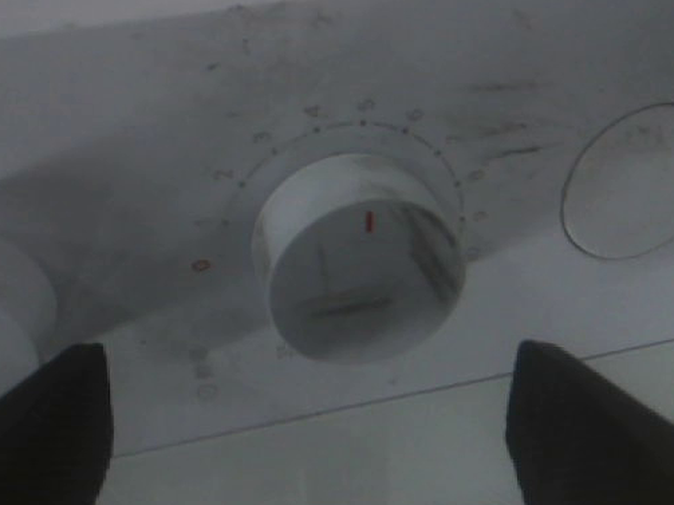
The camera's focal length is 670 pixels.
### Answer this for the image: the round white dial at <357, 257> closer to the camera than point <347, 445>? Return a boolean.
true

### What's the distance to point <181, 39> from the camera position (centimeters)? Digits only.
10.5

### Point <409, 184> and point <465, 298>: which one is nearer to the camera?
point <409, 184>

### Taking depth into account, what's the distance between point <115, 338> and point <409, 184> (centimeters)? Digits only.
6.5

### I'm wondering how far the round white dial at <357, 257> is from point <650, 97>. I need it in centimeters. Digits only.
6.6

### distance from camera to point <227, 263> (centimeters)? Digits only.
12.8

